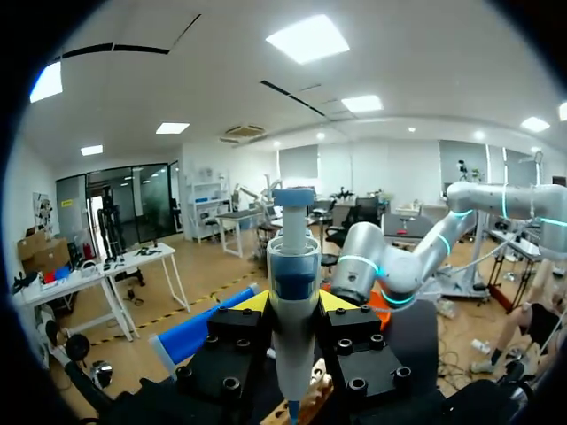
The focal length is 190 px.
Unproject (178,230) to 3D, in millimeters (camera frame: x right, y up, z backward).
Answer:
(-3674, -295, -5273)

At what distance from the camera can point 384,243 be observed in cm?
41.6

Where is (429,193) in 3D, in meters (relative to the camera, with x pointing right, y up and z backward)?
(3.706, 0.762, -4.083)

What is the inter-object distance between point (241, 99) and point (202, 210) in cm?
303.5

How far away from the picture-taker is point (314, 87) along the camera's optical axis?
6.839 ft

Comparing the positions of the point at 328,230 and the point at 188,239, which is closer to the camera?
the point at 328,230

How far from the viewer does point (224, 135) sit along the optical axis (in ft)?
13.512

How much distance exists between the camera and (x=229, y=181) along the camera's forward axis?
5.053m

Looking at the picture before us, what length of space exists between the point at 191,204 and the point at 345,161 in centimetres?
444.0

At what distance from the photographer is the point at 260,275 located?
260.6cm

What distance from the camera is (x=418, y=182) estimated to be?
4184mm

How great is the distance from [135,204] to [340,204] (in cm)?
555.9

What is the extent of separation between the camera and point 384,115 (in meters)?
2.964

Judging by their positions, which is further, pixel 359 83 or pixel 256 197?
pixel 256 197

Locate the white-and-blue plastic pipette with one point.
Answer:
(293, 257)

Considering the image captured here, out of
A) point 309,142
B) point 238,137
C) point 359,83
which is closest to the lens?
point 359,83

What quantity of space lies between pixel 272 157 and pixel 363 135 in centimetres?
337.8

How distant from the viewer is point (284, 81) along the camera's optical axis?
1.898 meters
